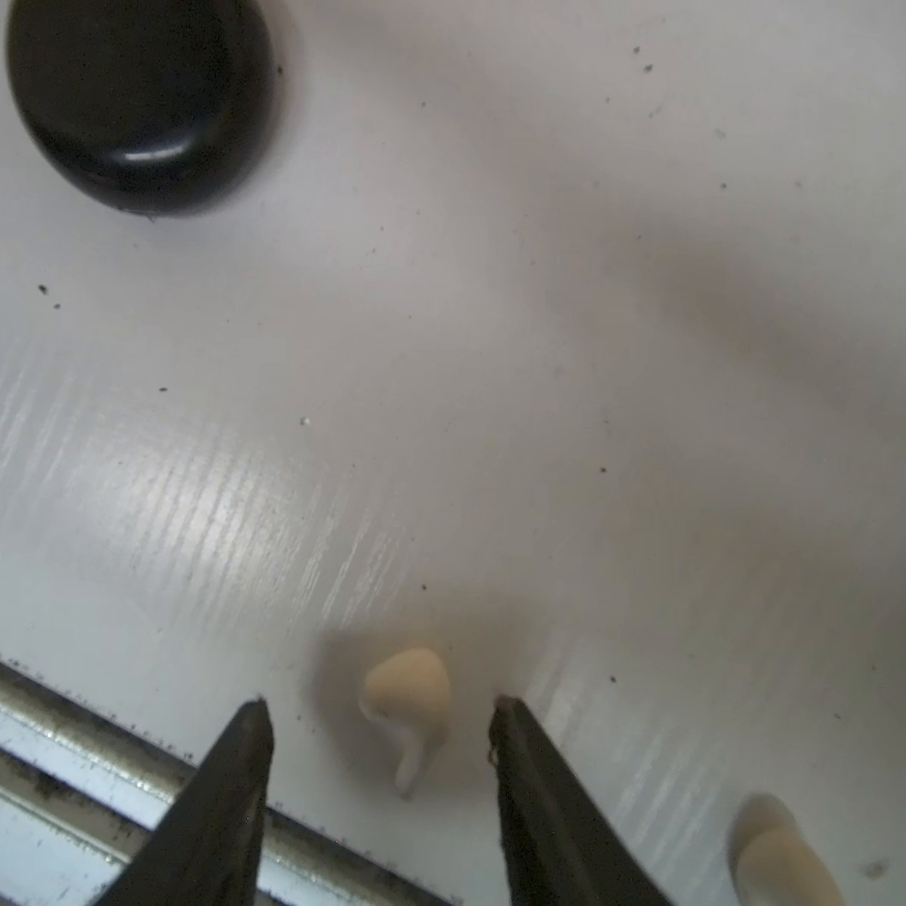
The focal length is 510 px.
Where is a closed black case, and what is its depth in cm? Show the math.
Location: (143, 103)
Edge pixels: (16, 108), (273, 108)
Size in the image = 273 − 16 = 257 px
Physical size ≈ 4.6 cm
Depth = focal length × physical size ÷ size in the image = 510 × 4.6 ÷ 257 = 9.1 cm
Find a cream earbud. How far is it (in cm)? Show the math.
Location: (403, 700)
Edge pixels: (382, 732), (452, 699)
Size in the image = √((452 − 382)² + (732 − 699)²) = 77 px
Physical size ≈ 1.7 cm
Depth = focal length × physical size ÷ size in the image = 510 × 1.7 ÷ 77 = 11.3 cm
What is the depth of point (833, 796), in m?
0.11
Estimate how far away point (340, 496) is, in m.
0.11
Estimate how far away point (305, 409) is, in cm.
11.0
